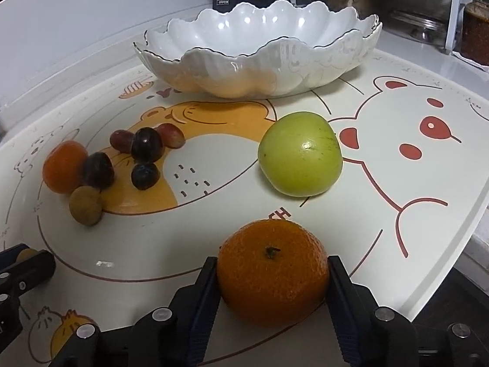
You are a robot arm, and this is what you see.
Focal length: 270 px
In standard image coordinates, where y grows downward, which of the green apple or the orange @ <271, 267> has the larger y value?
=> the orange
At a constant speed, which of the orange @ <271, 267> or the green apple would the camera reach later if heading straight for it?
=> the green apple
From the viewpoint of someone standing in front of the camera but facing away from the lens, on which side, right or left, does the orange @ <271, 267> sit relative to the small brown round fruit @ <85, 200>?
=> right
Would pulling the orange @ <271, 267> toward the small brown round fruit @ <85, 200> mean dragging it to the left in the image?
=> yes
If the camera were focused on the orange @ <271, 267>, would switching to the green apple mean focusing nearer?
=> no
